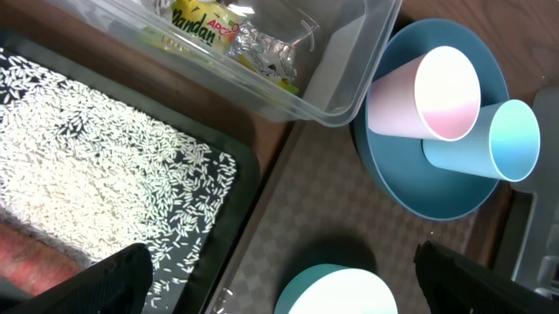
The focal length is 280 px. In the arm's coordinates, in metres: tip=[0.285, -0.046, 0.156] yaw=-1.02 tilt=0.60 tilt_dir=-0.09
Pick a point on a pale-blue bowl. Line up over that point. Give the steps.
Pale-blue bowl: pixel (441, 194)
Going straight down, the gripper lands at: (208, 197)
Gap right in the picture: about 0.252 m
Gap up in the picture: about -0.003 m
Picture right, in the arm's axes = (cos(yaw), sin(yaw)) = (cos(-1.02), sin(-1.02)) = (0.523, -0.852)
Picture up, in the arm's axes = (-sin(yaw), cos(yaw)) = (0.852, 0.523)
Move = gap right * picture right + gap up * picture up = 0.252 * (0.523, -0.852) + (-0.003) * (0.852, 0.523) = (0.129, -0.216) m
New position = tip + move = (0.285, -0.046) + (0.129, -0.216) = (0.414, -0.262) m
Distance to move = sqrt(0.129^2 + (-0.216)^2) = 0.252 m
Lined up to begin with (within 0.02 m)? 0.252 >= 0.02, so no
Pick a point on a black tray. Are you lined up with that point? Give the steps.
Black tray: pixel (222, 239)
Going straight down, the gripper lands at: (208, 197)
Gap right in the picture: about 0.012 m
Gap up in the picture: about -0.036 m
Picture right, in the arm's axes = (cos(yaw), sin(yaw)) = (cos(-1.02), sin(-1.02)) = (0.523, -0.852)
Picture up, in the arm's axes = (-sin(yaw), cos(yaw)) = (0.852, 0.523)
Move = gap right * picture right + gap up * picture up = 0.012 * (0.523, -0.852) + (-0.036) * (0.852, 0.523) = (-0.024, -0.029) m
New position = tip + move = (0.285, -0.046) + (-0.024, -0.029) = (0.261, -0.075) m
Distance to move = sqrt((-0.024)^2 + (-0.029)^2) = 0.038 m
Lined up (within 0.02 m)? 0.038 >= 0.02, so no
